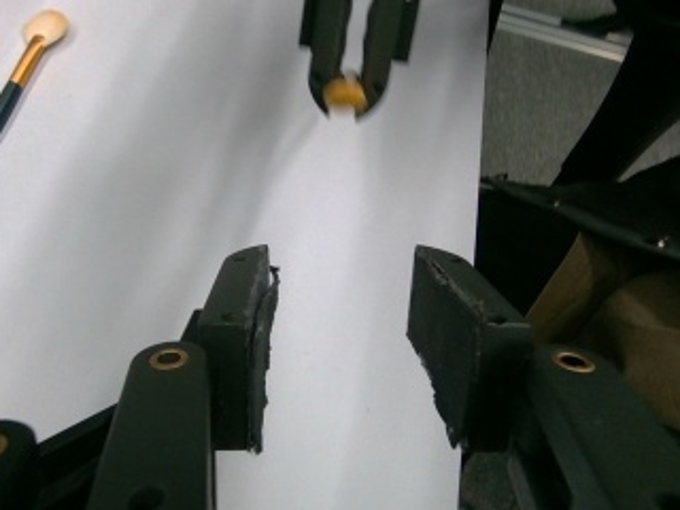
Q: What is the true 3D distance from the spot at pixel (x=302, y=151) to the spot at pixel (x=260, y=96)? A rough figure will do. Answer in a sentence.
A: The real-world distance between the spot at pixel (x=302, y=151) and the spot at pixel (x=260, y=96) is approximately 4 cm.
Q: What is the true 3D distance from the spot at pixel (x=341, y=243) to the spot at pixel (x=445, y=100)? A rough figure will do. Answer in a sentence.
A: The real-world distance between the spot at pixel (x=341, y=243) and the spot at pixel (x=445, y=100) is approximately 12 cm.
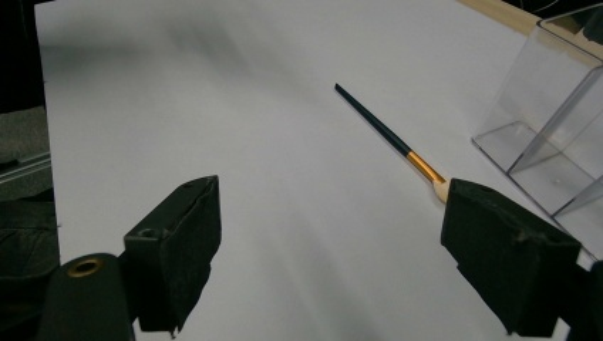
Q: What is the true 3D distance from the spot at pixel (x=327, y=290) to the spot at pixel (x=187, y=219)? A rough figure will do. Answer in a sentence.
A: The real-world distance between the spot at pixel (x=327, y=290) and the spot at pixel (x=187, y=219) is approximately 14 cm.
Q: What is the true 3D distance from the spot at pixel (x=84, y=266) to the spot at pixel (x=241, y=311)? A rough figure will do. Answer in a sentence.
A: The real-world distance between the spot at pixel (x=84, y=266) and the spot at pixel (x=241, y=311) is approximately 14 cm.
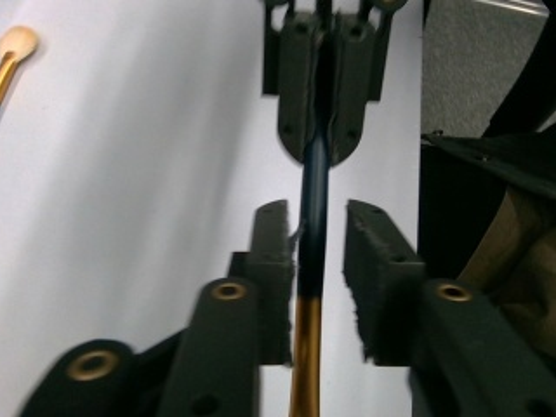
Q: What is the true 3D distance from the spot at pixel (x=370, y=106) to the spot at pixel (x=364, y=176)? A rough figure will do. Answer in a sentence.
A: The real-world distance between the spot at pixel (x=370, y=106) and the spot at pixel (x=364, y=176) is approximately 5 cm.
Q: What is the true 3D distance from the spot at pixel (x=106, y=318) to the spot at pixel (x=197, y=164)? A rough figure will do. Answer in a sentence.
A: The real-world distance between the spot at pixel (x=106, y=318) and the spot at pixel (x=197, y=164) is approximately 10 cm.
